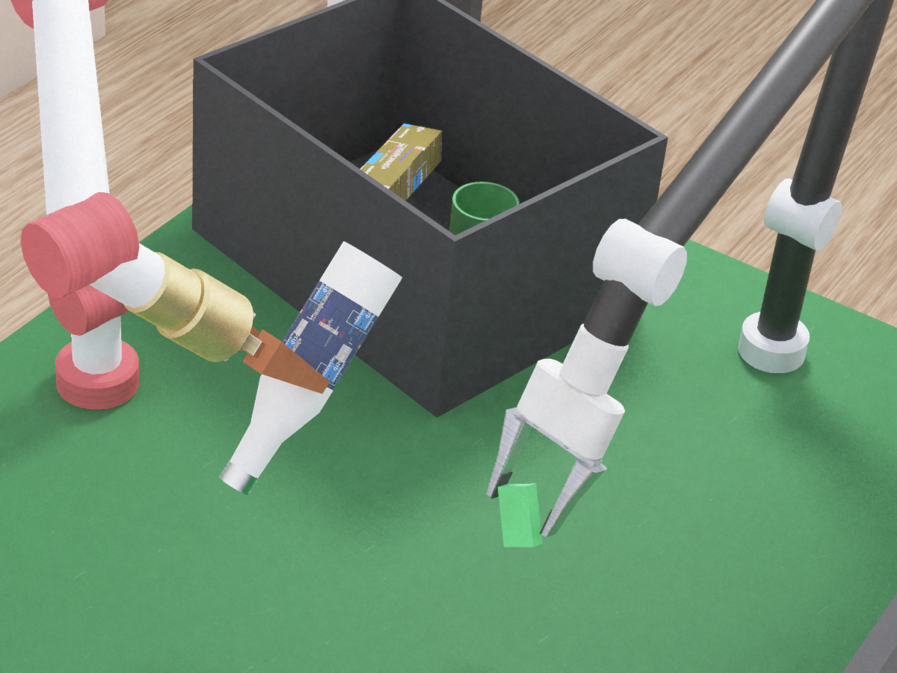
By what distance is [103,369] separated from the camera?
81.45 inches

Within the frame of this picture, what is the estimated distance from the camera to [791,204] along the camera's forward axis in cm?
210.2

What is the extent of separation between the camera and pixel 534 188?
232.7 centimetres

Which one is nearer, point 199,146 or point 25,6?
point 25,6

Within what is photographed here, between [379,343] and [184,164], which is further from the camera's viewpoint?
[184,164]

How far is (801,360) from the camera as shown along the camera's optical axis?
7.264 ft

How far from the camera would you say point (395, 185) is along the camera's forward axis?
222.8 cm

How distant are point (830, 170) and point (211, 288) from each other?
691 millimetres

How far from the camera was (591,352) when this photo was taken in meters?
1.769

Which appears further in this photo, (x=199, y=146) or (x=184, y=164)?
(x=184, y=164)

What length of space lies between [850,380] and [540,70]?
464mm

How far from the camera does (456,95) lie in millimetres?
2366

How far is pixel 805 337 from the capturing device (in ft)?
7.246

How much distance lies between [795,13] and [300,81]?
208.1cm

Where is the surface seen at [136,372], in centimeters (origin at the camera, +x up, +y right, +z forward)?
(-3.6, -31.0, 208.8)

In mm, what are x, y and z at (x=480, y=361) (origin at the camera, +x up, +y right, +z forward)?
(-25, 32, 2117)

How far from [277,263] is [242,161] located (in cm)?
11.5
